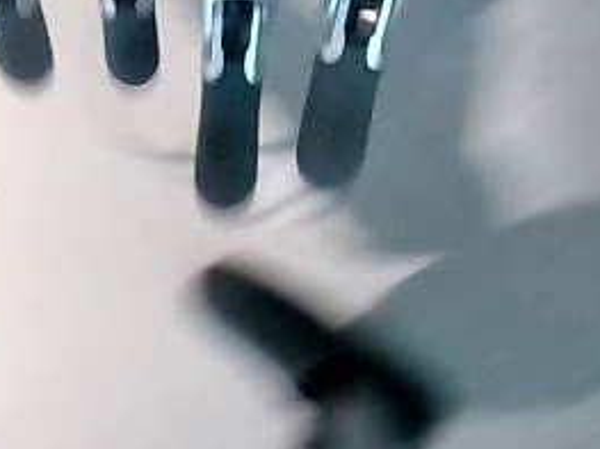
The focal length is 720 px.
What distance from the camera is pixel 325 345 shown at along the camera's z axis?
53.6 centimetres

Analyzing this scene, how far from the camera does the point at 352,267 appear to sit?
526 millimetres

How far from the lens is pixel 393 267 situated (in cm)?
52.2

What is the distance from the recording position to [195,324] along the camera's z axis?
55.2 centimetres

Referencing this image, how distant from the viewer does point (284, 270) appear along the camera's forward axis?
53.1 cm

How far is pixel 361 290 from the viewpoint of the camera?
20.88 inches

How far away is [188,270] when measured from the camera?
53.8cm

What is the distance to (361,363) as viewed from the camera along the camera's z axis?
0.544 meters
